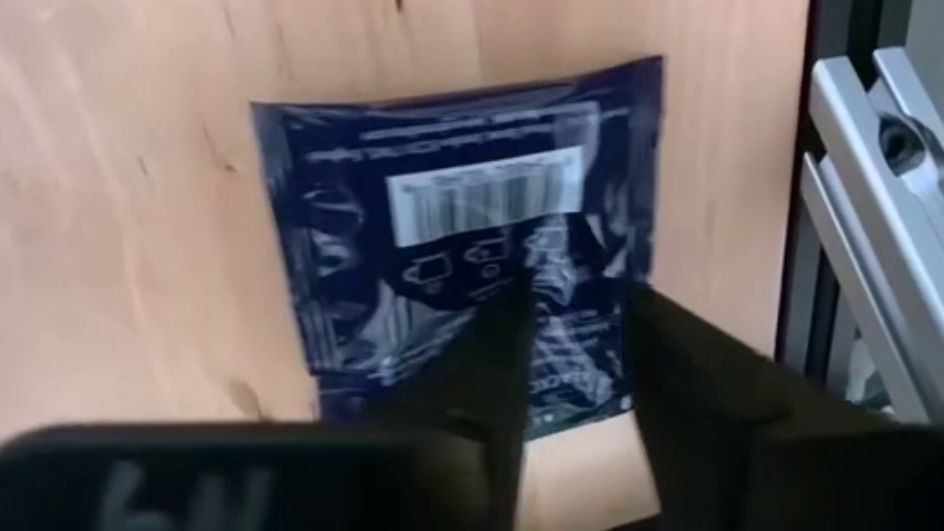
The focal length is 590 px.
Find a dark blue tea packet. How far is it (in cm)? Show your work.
Pixel: (464, 249)
Endpoints: (290, 283), (649, 242)
Size in the image = sqrt((649 - 290)^2 + (283 - 242)^2) = 361 px
Physical size: about 5.6 cm
Distance from the camera = focal length * physical size / size in the image = 590 * 5.6 / 361 = 9.2 cm
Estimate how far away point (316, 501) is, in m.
0.04
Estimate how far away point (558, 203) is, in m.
0.09
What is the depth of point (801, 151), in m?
0.10
